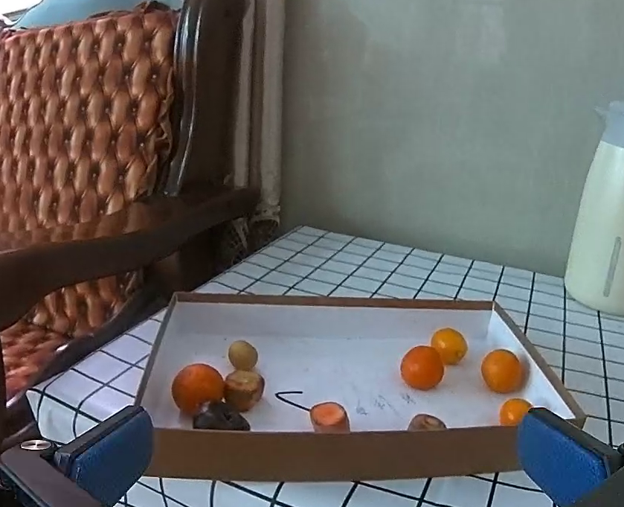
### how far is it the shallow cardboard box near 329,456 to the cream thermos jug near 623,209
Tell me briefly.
Somewhere around 0.485 meters.

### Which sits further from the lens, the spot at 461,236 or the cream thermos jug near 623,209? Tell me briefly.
It's the spot at 461,236.

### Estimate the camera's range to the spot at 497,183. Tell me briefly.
It's about 0.796 meters away.

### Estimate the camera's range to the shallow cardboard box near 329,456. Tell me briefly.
Estimated at 0.356 meters.

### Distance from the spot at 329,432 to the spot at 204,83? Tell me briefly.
~0.588 meters

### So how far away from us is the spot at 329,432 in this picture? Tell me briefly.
Its depth is about 0.351 meters.

